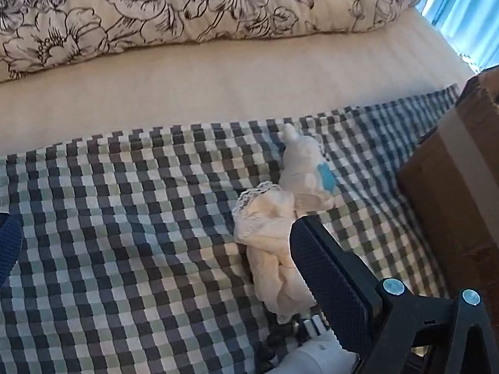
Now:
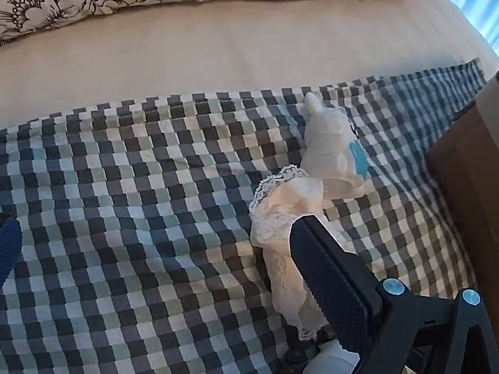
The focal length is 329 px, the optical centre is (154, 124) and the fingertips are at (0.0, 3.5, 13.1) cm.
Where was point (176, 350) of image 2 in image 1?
[175, 330]
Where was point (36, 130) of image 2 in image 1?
[62, 152]
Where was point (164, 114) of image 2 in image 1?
[167, 140]
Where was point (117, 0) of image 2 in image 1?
[128, 41]
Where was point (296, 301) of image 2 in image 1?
[273, 289]
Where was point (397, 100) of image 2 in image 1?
[370, 127]
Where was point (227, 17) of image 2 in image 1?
[223, 55]
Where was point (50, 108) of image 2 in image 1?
[72, 134]
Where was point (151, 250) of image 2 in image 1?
[156, 249]
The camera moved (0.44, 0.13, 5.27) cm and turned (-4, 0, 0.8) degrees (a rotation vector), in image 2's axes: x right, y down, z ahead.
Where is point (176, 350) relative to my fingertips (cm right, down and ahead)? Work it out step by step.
In image 1: (175, 330)
Lens distortion: too large to triangulate
Estimated depth ≈ 15.5 cm
Right of the camera ≈ 1.2 cm
Down from the camera ≈ 12.9 cm
From the fingertips = (right, down, depth) − fingertips = (1.2, 12.9, 15.5) − (0.0, 3.5, 13.1) = (1.2, 9.4, 2.4) cm
Between the fingers? no
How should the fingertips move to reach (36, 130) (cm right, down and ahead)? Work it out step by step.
In image 1: (62, 152)
Lens distortion: small
With the camera's turn undone = (62, 152) rotated by (4, 0, -0.8) degrees = (63, 130)
Shift in x = 63 − 36 = 27 px
Pixels from centre = 63 − 154 = -91 px
Depth = (focal length × move right − pixels from centre × move ahead) / shift = (329 × 0.44 − (-91) × 5.27) / 27 = (144.76 − (-479.57)) / 27 = 624.33 / 27 = 23.1 cm
Right of the camera ≈ -8.6 cm
Down from the camera ≈ 0.5 cm
From the fingertips = (right, down, depth) − fingertips = (-8.6, 0.5, 23.1) − (0.0, 3.5, 13.1) = (-8.6, -3.0, 10.0) cm
Between the fingers? no
